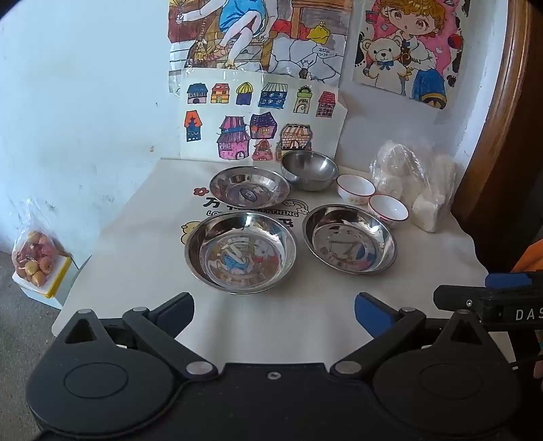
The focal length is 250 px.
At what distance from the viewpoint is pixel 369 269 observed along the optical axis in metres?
0.374

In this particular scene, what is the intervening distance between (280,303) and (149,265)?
20.3 cm

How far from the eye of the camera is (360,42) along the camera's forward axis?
1.267 ft

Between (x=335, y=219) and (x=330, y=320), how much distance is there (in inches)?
7.82

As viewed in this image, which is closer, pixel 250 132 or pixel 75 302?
pixel 75 302

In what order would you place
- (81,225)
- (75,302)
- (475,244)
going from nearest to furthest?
(75,302) < (475,244) < (81,225)

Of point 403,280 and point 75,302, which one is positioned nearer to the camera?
point 75,302

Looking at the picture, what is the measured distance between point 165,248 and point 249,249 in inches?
5.39

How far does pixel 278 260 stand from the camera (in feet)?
1.243

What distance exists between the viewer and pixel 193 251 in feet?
1.156

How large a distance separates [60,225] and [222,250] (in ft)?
2.920

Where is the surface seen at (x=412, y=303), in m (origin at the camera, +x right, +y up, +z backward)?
(0.216, -0.109, -0.343)

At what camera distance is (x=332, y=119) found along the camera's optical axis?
51.4 cm

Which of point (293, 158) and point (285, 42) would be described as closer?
point (285, 42)

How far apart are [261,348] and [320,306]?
102mm

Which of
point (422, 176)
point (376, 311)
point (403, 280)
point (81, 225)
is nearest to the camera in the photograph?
point (376, 311)

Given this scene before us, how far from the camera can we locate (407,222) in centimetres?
49.4

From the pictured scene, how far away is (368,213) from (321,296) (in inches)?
7.70

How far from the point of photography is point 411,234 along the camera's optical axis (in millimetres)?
466

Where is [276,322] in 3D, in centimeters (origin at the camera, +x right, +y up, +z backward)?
(0.3, -11.3, -31.0)

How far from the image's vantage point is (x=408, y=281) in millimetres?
374

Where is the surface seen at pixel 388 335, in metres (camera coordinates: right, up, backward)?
(0.038, -0.034, -0.073)

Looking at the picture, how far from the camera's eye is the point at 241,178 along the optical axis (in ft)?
1.747
